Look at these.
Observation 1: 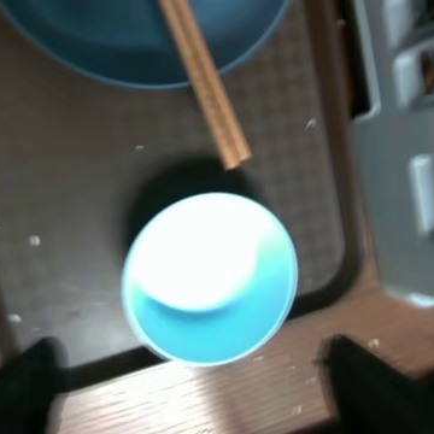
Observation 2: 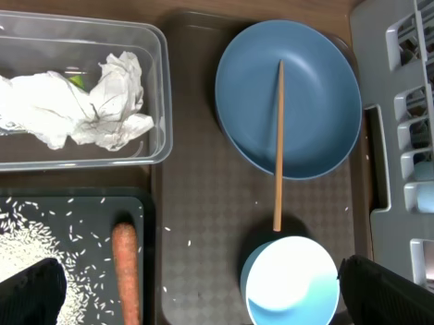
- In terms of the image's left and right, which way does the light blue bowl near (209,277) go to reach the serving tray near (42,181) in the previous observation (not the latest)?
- Left
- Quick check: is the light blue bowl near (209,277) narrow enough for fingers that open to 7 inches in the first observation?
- Yes
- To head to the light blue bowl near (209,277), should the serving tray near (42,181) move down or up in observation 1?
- Down
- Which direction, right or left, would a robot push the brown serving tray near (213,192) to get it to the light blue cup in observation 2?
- Right
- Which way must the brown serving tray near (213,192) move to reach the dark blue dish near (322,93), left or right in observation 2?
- Right
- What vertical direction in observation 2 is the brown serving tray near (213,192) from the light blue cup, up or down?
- Up
